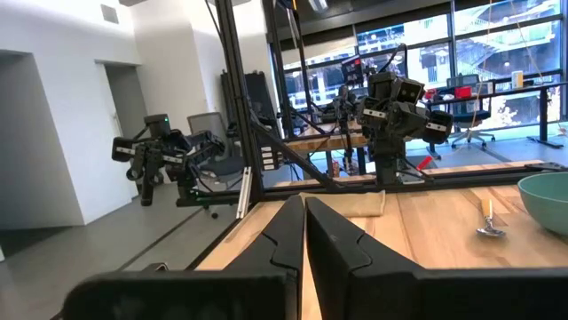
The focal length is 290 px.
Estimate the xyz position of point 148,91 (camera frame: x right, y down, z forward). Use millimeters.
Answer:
(-2213, -1146, 4767)

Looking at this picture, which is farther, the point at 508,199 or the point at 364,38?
the point at 364,38

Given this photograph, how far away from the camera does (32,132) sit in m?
3.657

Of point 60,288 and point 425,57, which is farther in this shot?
point 425,57

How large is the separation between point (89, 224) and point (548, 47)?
7045 millimetres

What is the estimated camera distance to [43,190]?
12.565 feet

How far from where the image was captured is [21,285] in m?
2.545

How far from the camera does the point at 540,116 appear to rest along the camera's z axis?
3876 mm

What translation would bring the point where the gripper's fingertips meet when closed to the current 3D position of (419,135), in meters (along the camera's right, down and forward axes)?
(0.251, -0.065, 0.437)

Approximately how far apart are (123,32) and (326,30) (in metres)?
3.248

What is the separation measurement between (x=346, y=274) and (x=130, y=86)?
5502 mm

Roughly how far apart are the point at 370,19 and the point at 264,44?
1721 mm

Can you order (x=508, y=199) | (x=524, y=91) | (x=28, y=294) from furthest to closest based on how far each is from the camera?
(x=524, y=91)
(x=28, y=294)
(x=508, y=199)

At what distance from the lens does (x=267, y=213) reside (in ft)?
2.440

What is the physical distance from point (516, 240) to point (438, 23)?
4.972 m

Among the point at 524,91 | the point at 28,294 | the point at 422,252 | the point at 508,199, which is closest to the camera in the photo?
the point at 422,252

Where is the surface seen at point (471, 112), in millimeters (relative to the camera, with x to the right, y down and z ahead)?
(2741, -690, 4132)

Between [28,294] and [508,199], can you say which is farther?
[28,294]

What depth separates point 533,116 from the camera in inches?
162.29

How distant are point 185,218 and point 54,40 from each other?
9.250 ft

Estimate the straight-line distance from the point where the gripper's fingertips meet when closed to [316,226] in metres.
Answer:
0.023

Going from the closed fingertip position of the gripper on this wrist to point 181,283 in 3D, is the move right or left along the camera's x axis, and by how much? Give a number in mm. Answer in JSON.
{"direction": "left", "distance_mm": 22}

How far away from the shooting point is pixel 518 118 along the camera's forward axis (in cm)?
417.1

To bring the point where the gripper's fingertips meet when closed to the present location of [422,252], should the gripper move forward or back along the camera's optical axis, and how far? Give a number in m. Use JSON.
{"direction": "forward", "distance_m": 0.343}

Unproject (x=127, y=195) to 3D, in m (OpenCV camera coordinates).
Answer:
(-2.425, 0.545, 4.502)

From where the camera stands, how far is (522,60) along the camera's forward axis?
426.6 centimetres

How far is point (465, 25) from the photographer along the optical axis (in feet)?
14.208
